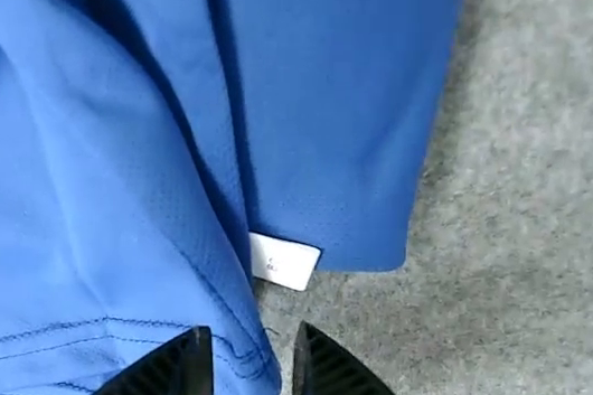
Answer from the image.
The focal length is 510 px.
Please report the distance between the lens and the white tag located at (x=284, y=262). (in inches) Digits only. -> 5.4
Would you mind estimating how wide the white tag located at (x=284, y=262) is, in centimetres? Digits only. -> 1.7
